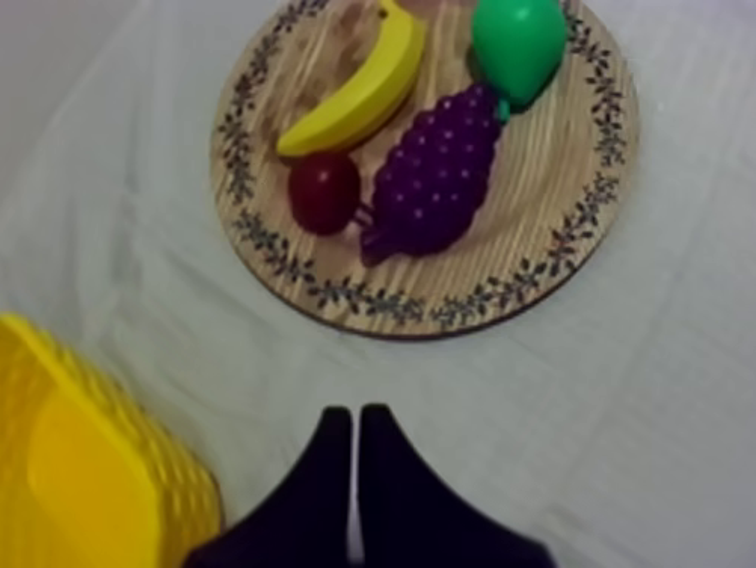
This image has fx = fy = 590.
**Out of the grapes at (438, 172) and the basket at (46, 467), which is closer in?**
the grapes

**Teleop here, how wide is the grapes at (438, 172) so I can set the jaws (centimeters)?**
7.1 cm

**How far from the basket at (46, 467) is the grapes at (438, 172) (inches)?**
15.8 in

